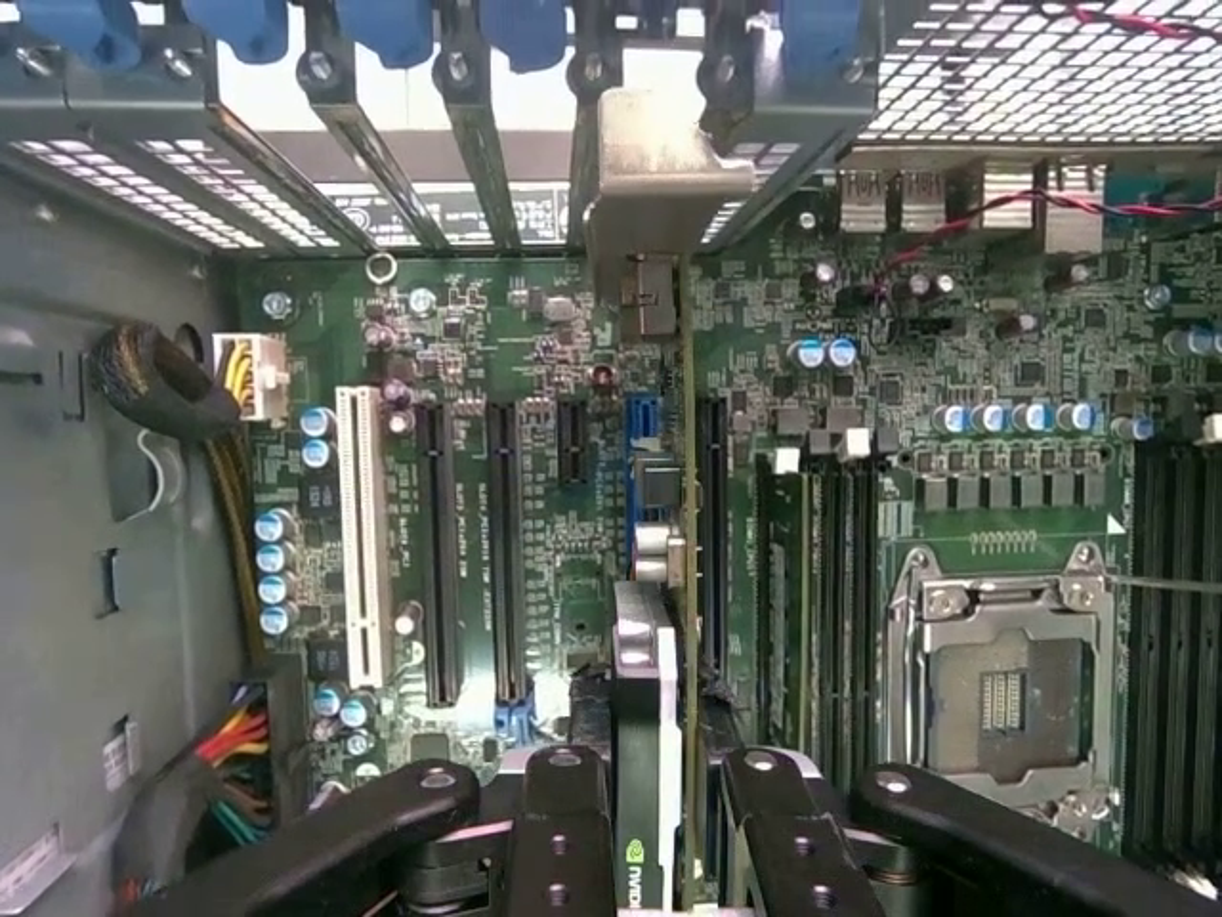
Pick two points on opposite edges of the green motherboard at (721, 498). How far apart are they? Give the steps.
Real size ≈ 27.5 cm
Opposite edges: (255, 460), (1130, 532)
Size in the image = √((1130 − 255)² + (532 − 460)²) = 878 px
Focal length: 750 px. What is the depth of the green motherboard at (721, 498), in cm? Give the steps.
Depth = focal length × real size / size in the image = 750 × 27.5 / 878 = 23.5 cm
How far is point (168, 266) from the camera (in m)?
0.190
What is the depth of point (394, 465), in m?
0.222
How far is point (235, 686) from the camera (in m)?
0.202
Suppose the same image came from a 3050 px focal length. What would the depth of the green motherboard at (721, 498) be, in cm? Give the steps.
Depth = focal length × real size / size in the image = 3050 × 27.5 / 878 = 95.5 cm
